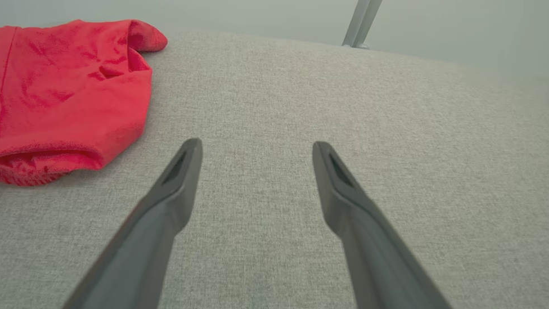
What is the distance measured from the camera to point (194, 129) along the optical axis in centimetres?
23.3

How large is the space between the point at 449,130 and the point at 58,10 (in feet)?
2.719

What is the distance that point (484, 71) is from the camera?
0.474 metres

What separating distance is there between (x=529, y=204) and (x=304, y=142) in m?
0.202

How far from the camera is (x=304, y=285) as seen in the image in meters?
0.176

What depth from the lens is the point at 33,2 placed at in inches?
22.12

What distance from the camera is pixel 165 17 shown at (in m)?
0.630

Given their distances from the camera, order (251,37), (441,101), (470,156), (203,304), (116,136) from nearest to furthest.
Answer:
(203,304) < (116,136) < (470,156) < (441,101) < (251,37)

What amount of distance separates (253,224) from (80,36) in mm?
245

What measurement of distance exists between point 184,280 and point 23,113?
0.599ft

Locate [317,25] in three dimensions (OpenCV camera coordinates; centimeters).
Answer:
(11.0, -33.0, 69.5)

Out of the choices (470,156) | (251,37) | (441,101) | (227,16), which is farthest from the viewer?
(227,16)

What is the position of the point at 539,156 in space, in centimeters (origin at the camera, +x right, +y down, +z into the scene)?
(27.9, 0.2, 30.7)

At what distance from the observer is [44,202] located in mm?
168

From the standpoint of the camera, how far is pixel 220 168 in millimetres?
213

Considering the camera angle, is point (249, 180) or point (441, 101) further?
point (441, 101)

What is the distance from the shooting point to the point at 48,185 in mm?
175

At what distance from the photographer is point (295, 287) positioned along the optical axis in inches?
6.84

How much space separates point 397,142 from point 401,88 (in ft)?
0.365

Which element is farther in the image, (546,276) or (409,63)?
(409,63)

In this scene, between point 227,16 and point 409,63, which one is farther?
point 227,16

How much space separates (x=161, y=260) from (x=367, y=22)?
78.9cm

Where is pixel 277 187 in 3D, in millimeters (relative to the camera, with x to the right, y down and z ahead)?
(2, 25, 213)
